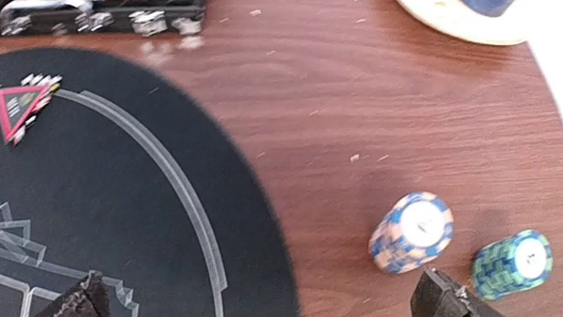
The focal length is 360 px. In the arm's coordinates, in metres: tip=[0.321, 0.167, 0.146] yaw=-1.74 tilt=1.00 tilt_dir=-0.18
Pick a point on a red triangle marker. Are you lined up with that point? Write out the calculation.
Red triangle marker: at (14, 102)
Where the gripper would land if lowered straight down: (263, 311)
Gap right in the picture ≈ -0.218 m
Gap up in the picture ≈ 0.150 m
Picture right, in the arm's axes = (cos(yaw), sin(yaw)) = (cos(-1.74), sin(-1.74)) = (-0.168, -0.986)
Picture up, in the arm's axes = (-sin(yaw), cos(yaw)) = (0.986, -0.168)
Move = gap right * picture right + gap up * picture up = -0.218 * (-0.168, -0.986) + 0.150 * (0.986, -0.168) = (0.185, 0.190) m
New position = tip + move = (0.321, 0.167) + (0.185, 0.190) = (0.506, 0.357) m
Distance to move = sqrt(0.185^2 + 0.190^2) = 0.265 m
Lined up (within 0.02 m)? 0.265 >= 0.02, so no
